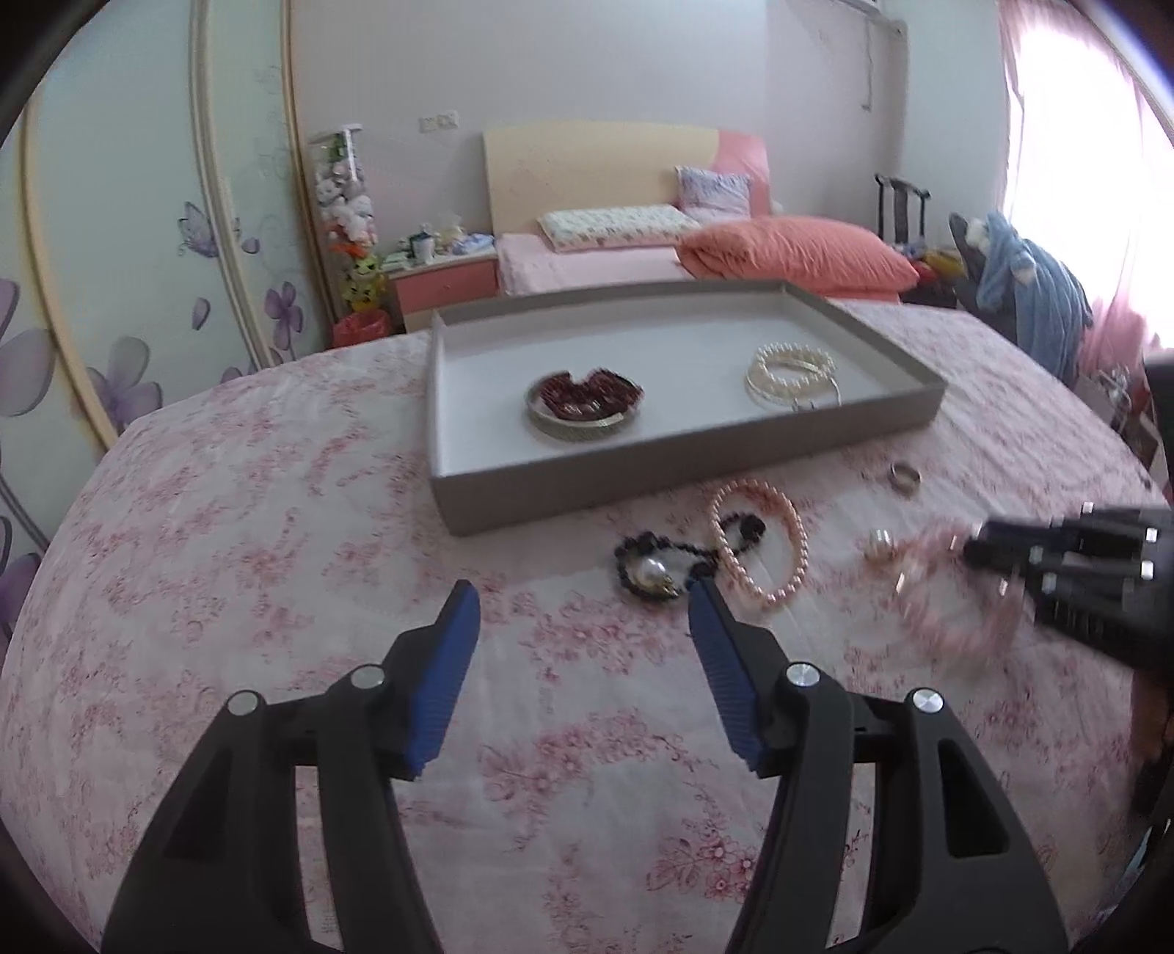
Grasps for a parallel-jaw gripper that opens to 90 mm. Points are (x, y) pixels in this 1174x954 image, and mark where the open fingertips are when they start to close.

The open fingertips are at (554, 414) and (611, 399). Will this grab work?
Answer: No

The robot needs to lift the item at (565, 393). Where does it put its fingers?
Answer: [[509, 412], [661, 405]]

